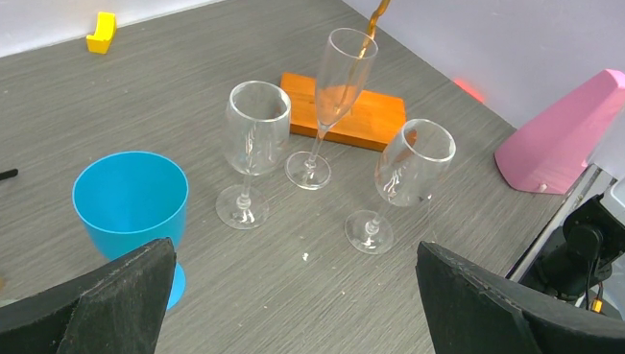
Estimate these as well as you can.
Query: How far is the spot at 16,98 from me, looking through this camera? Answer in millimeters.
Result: 555mm.
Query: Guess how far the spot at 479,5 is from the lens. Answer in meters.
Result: I'd say 0.779m.
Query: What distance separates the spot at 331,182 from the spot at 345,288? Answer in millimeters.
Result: It's about 162mm.
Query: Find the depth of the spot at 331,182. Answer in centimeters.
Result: It's 59.5cm away.
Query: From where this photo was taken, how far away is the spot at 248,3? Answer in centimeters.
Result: The camera is 84.5cm from the spot at 248,3.
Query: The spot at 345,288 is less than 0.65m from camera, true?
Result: yes
